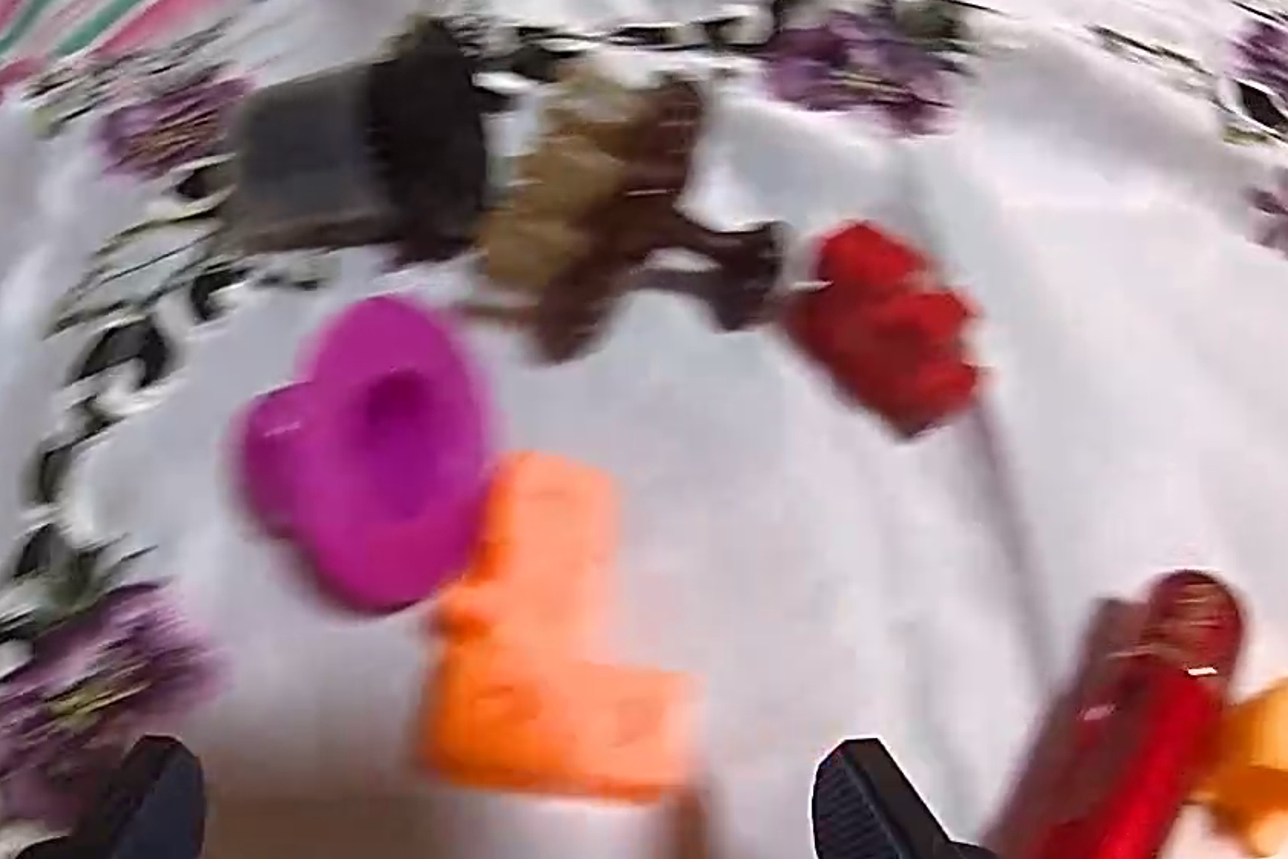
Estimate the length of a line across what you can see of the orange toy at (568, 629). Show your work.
Real size ≈ 6.0 cm
Edges: (550, 796), (587, 466)
Size in the image = √((587 - 550)² + (796 - 466)²) = 332 px
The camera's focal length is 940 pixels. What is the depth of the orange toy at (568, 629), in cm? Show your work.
Depth = focal length · real size / size in the image = 940 · 6.0 / 332 = 17.0 cm
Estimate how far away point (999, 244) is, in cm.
21.3
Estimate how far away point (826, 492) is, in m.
0.19
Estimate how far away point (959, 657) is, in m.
0.16
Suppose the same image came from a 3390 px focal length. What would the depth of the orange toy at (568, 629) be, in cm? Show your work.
Depth = focal length · real size / size in the image = 3390 · 6.0 / 332 = 61.3 cm
